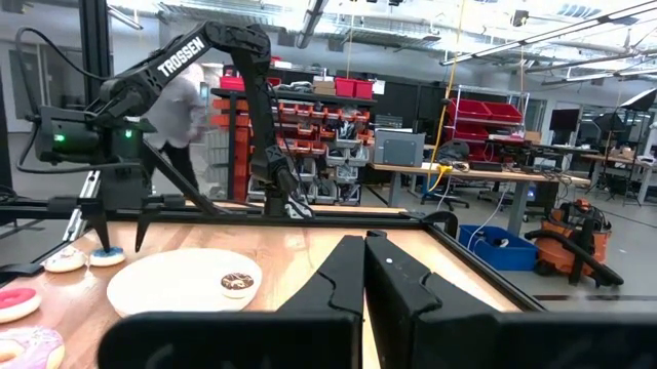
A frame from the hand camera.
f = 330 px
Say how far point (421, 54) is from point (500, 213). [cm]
276.1cm
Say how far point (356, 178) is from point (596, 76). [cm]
486.6cm
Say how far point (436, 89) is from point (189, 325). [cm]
506.7cm
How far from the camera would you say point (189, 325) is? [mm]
34mm
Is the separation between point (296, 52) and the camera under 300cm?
no
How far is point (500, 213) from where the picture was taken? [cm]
374.0cm
